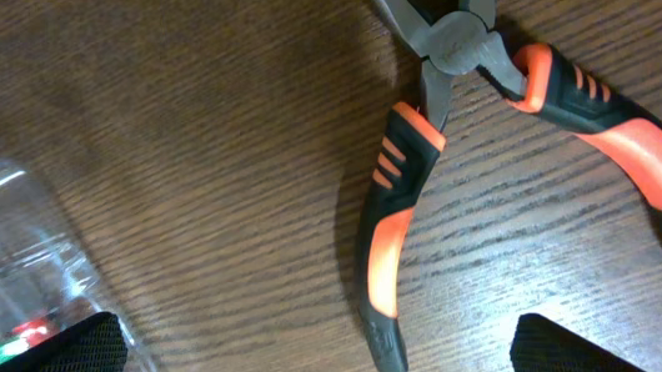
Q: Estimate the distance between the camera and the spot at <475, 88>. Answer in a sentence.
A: From the lens, the spot at <475, 88> is about 12.4 centimetres away.
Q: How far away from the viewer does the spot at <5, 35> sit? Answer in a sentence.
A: In this image, the depth of the spot at <5, 35> is roughly 12.2 centimetres.
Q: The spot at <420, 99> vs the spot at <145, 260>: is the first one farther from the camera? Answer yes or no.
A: No
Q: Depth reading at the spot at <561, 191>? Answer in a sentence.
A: The spot at <561, 191> has a depth from the camera of 13.3 centimetres.
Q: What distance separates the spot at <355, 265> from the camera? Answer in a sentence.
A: From the viewpoint of this photo, the spot at <355, 265> is 12.9 centimetres away.
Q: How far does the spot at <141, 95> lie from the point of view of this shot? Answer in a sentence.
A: The estimated depth of the spot at <141, 95> from the camera is 12.6 centimetres.
